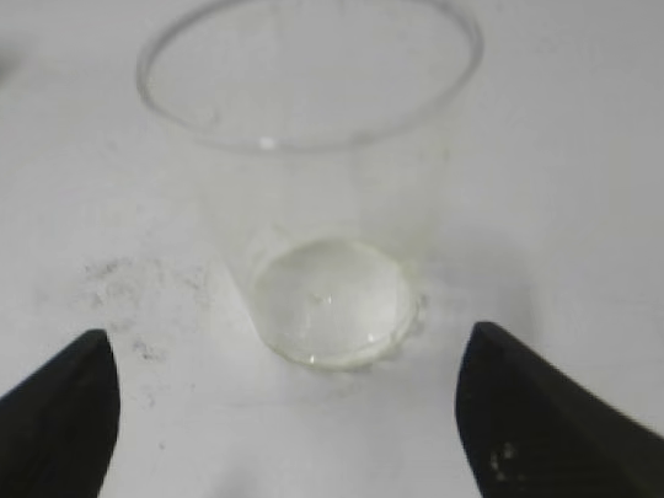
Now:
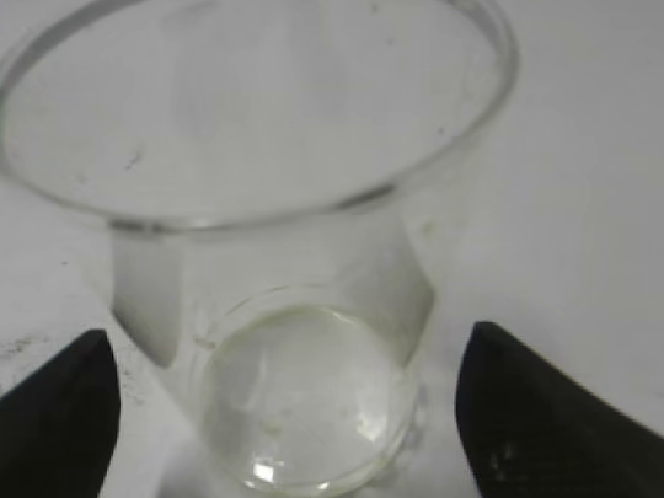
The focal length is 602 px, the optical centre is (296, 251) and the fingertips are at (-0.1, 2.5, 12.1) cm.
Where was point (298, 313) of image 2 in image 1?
[328, 243]
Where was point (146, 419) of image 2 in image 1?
[213, 316]
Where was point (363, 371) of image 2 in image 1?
[377, 280]
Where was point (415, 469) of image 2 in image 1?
[417, 349]
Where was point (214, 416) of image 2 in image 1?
[265, 311]
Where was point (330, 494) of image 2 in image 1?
[353, 364]
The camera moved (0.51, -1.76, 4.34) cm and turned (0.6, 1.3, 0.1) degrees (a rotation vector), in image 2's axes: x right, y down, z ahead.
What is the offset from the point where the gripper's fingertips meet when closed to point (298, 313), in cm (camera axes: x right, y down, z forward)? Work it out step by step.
Same point in image 1: (328, 243)
Lens distortion: small
Corrected for the turn = (328, 243) rotated by (-0.6, -1.3, -0.1) degrees = (314, 249)
Shift in y = 249 - 313 = -64 px
Pixels from centre = 249 - 251 = -2 px
Depth = (focal length * move down - pixels from centre * move ahead) / shift = (602 * (-1.76) - (-2) * 4.34) / (-64) = (-1059.52 - (-8.68)) / (-64) = -1050.84 / (-64) = 16.4 cm
Right of the camera = (x - centre x) * depth / focal length = (298 - 296) * 16.4 / 602 = 0.1 cm
Down from the camera = (y - centre y) * depth / focal length = (313 - 251) * 16.4 / 602 = 1.7 cm
From the fingertips = (right, down, depth) - fingertips = (0.1, 1.7, 16.4) - (-0.1, 2.5, 12.1) = (0.2, -0.8, 4.3) cm
If I closed now, would that point be between the fingertips? no
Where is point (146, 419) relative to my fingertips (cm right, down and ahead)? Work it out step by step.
Same point in image 1: (213, 316)
Lens distortion: small
Corrected for the turn = (213, 316) rotated by (-0.6, -1.3, -0.1) degrees = (199, 323)
Shift in y = 323 - 419 = -96 px
Pixels from centre = 323 - 251 = 72 px
Depth = (focal length * move down - pixels from centre * move ahead) / shift = (602 * (-1.76) - 72 * 4.34) / (-96) = (-1059.52 - 312.48) / (-96) = -1372 / (-96) = 14.3 cm
Right of the camera = (x - centre x) * depth / focal length = (146 - 296) * 14.3 / 602 = -3.6 cm
Down from the camera = (y - centre y) * depth / focal length = (419 - 251) * 14.3 / 602 = 4.0 cm
From the fingertips = (right, down, depth) - fingertips = (-3.6, 4.0, 14.3) - (-0.1, 2.5, 12.1) = (-3.5, 1.5, 2.2) cm
If I closed now, would that point be between the fingertips? no
